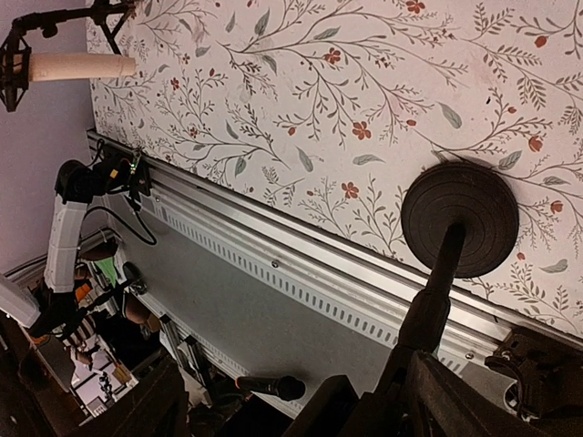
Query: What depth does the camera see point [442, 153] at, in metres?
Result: Approximately 0.238 metres
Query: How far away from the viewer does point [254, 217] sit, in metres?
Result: Approximately 0.407 metres
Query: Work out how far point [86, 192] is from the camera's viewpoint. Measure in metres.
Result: Approximately 0.485 metres
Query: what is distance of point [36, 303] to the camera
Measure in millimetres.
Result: Approximately 464 millimetres
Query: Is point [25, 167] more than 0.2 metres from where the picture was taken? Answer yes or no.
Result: Yes
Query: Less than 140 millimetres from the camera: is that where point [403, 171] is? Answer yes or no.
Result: No
